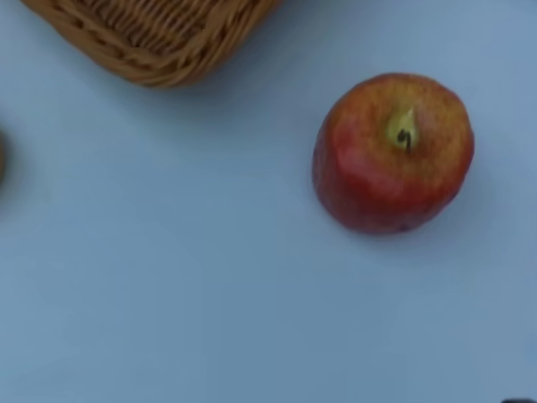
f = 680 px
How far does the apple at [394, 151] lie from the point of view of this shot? Roughly 31.0 centimetres.
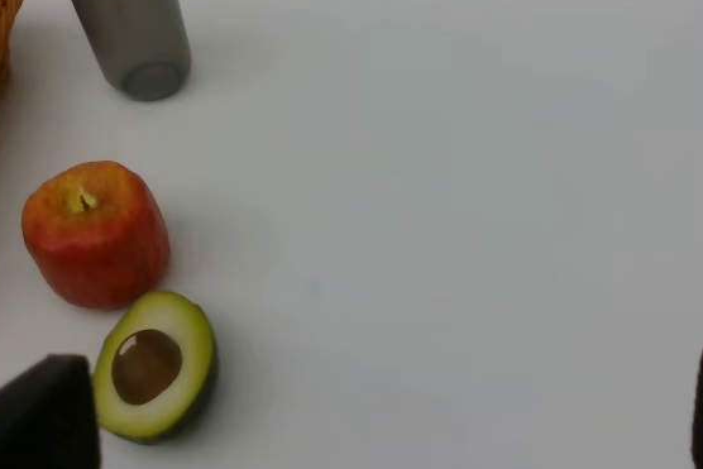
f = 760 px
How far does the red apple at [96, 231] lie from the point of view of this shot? Roughly 40.1 centimetres.
